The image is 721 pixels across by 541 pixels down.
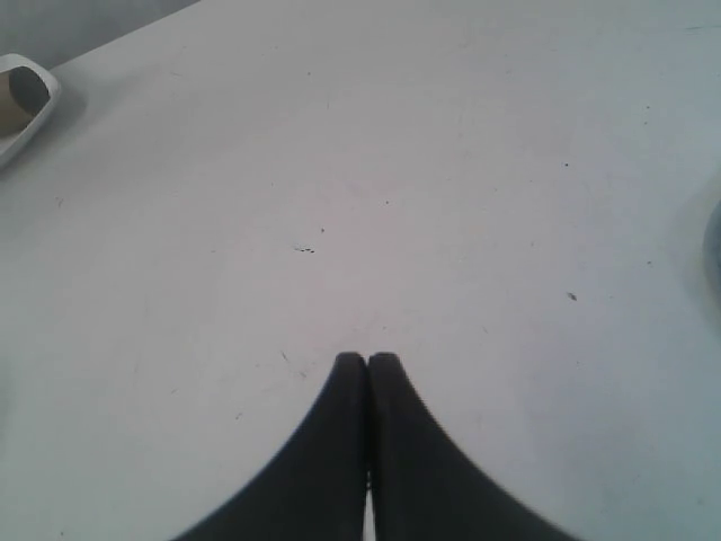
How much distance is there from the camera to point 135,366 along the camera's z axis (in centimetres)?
30.8

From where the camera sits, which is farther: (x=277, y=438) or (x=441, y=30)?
(x=441, y=30)

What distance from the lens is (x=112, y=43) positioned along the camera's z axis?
2.094ft

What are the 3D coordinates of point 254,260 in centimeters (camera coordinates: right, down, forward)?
(-6.2, 0.9, 33.0)

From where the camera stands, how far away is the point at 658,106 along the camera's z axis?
0.992 ft

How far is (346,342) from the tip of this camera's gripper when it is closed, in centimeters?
15.3

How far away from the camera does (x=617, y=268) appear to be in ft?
0.814

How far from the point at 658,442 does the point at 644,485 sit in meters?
0.016

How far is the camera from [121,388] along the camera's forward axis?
0.989ft

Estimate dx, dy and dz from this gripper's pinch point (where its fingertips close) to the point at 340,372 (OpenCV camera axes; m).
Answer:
(-0.005, -0.008, -0.013)

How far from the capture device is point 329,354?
0.270m

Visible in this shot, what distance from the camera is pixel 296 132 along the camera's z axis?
403 millimetres

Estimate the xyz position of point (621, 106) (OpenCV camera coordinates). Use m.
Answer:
(0.146, -0.077, 0.312)

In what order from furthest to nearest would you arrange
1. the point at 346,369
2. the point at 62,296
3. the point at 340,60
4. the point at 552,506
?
the point at 340,60, the point at 62,296, the point at 552,506, the point at 346,369

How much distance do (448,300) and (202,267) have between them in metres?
0.160

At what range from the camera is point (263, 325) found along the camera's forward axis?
29.6cm

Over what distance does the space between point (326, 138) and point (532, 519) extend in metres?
0.342

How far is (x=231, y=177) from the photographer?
39.5cm

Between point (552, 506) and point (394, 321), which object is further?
point (394, 321)

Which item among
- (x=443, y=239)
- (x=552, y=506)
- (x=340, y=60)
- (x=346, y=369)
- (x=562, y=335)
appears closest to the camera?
(x=346, y=369)

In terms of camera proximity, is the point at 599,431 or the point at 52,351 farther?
the point at 52,351

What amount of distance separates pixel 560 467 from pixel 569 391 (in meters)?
0.030

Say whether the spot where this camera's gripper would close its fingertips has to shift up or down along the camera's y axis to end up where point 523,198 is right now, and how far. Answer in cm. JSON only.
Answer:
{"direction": "up", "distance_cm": 5.6}

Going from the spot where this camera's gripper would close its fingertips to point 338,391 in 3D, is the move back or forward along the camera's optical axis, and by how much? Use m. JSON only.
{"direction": "back", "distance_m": 0.022}

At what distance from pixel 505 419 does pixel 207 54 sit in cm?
45.0

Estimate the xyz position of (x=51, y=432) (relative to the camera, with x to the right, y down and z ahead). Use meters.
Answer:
(-0.163, 0.099, 0.298)

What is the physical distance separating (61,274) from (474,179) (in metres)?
0.287
